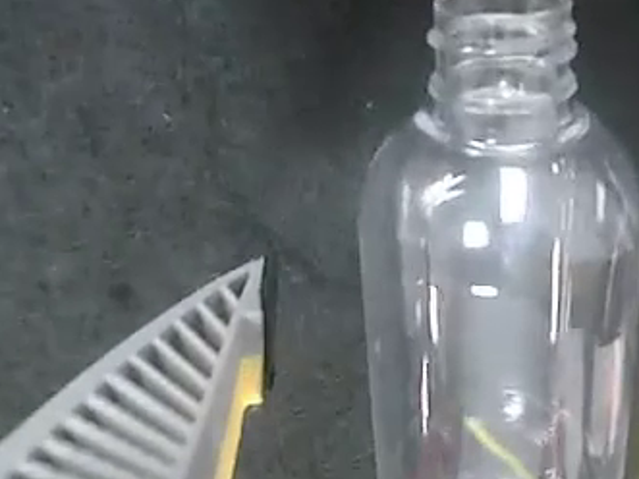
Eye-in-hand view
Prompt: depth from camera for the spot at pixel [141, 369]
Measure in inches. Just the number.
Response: 4.3

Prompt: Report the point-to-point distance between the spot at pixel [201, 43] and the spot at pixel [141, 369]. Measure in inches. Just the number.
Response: 2.2

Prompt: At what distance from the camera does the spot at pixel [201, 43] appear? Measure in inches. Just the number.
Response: 5.5

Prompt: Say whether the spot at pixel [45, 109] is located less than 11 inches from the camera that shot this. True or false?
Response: true

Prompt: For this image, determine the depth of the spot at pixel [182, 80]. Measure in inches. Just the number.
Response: 5.7

